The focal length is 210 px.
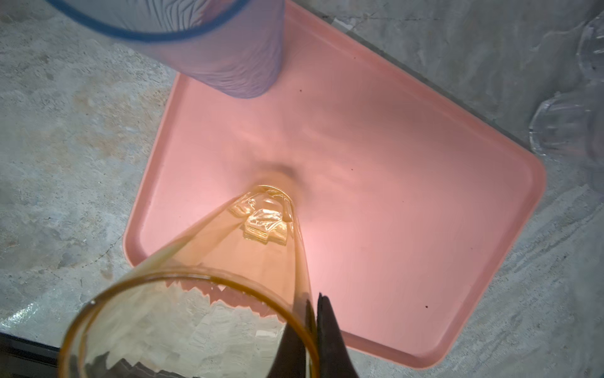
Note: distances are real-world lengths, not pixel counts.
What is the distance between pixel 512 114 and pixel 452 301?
8.32 inches

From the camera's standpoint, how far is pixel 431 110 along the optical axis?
21.4 cm

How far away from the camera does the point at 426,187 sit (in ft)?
0.75

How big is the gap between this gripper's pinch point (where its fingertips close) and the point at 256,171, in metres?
0.14

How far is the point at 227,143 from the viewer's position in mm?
200

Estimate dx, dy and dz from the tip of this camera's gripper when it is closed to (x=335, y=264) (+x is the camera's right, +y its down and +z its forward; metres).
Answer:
(0.029, 0.031, 0.141)

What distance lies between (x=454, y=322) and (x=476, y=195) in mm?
150

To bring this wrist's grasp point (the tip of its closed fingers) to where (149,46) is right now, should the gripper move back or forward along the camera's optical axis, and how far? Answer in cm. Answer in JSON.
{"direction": "back", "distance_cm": 3.2}

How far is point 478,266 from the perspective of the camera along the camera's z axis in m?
0.26

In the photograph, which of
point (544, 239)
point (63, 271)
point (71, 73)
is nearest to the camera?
point (71, 73)

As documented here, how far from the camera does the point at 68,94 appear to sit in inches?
7.20

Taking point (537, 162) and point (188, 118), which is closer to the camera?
point (188, 118)

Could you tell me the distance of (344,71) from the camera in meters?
0.20

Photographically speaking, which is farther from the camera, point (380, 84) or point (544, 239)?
point (544, 239)

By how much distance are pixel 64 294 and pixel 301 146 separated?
0.28 meters

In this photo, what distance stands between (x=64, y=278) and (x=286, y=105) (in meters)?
0.27

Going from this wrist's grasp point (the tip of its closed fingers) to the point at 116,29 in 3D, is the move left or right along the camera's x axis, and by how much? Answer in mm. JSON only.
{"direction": "left", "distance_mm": 54}

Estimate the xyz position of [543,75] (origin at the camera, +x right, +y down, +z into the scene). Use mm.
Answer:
(245, -109, 223)

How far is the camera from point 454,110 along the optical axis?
0.693 feet

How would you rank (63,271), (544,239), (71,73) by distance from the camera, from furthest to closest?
(544,239) > (63,271) > (71,73)

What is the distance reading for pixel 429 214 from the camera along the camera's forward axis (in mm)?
235

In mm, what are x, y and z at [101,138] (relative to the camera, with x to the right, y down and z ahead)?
(-189, -40, 191)

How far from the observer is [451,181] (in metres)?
0.23

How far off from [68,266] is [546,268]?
54.5cm

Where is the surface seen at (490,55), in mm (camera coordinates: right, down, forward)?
(182, -123, 214)

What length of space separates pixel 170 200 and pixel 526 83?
381mm

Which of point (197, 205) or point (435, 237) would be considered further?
point (435, 237)
